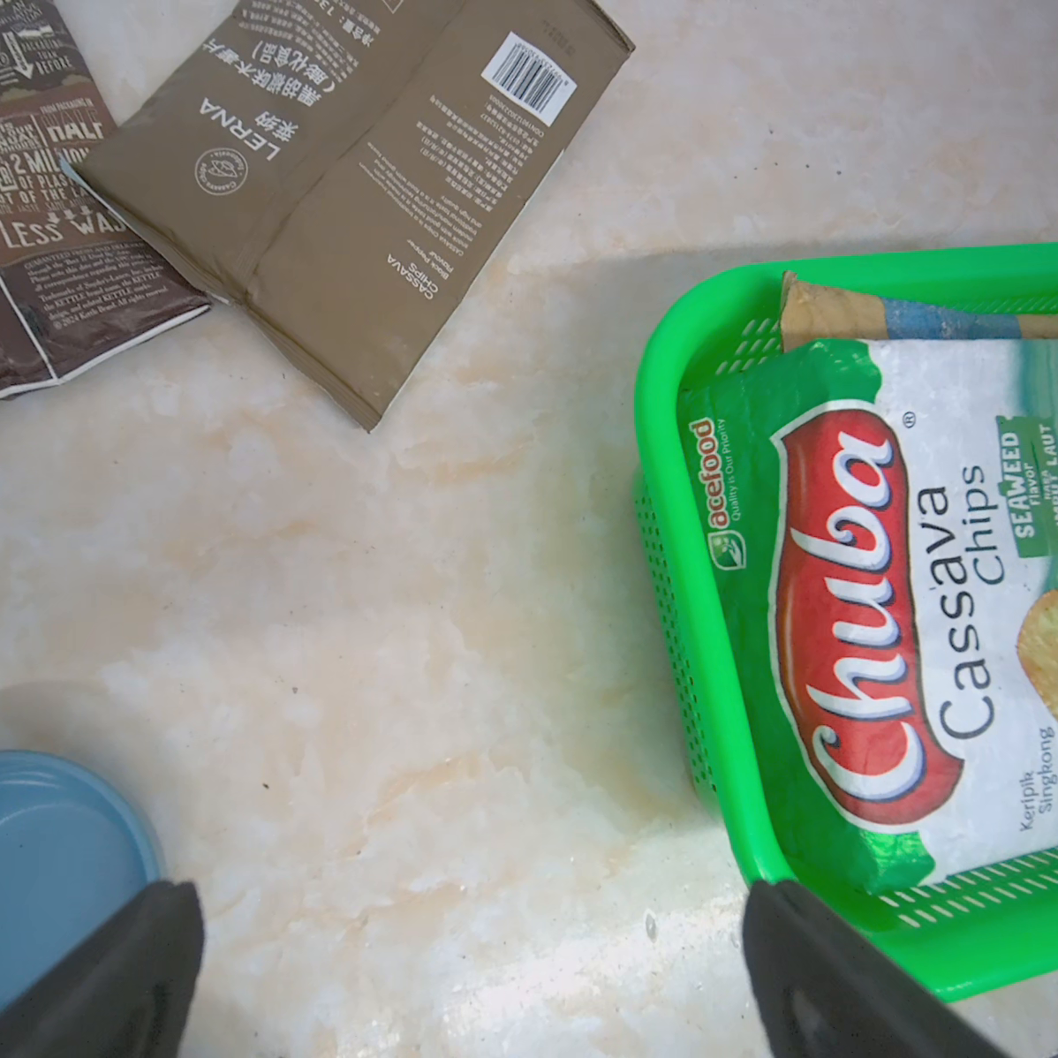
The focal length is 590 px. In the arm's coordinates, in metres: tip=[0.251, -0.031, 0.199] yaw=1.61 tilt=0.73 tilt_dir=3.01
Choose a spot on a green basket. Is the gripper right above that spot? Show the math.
Green basket: pixel (1031, 914)
Spot straight below the gripper: (394, 777)
Error right in the image ≈ 0.232 m
Error up in the image ≈ -0.042 m
Image right, in the arm's axes = (cos(yaw), sin(yaw)) = (cos(1.61), sin(1.61)) = (-0.039, 0.999)
Image up, in the arm's axes = (-sin(yaw), cos(yaw)) = (-0.999, -0.039)
Move = error right * image right + error up * image up = 0.232 * (-0.039, 0.999) + (-0.042) * (-0.999, -0.039) = (0.033, 0.233) m
Target = tip + move = (0.251, -0.031) + (0.033, 0.233) = (0.284, 0.202) m
Distance to move = sqrt(0.033^2 + 0.233^2) = 0.235 m
Lined up (within 0.02 m)? 0.235 >= 0.02, so no
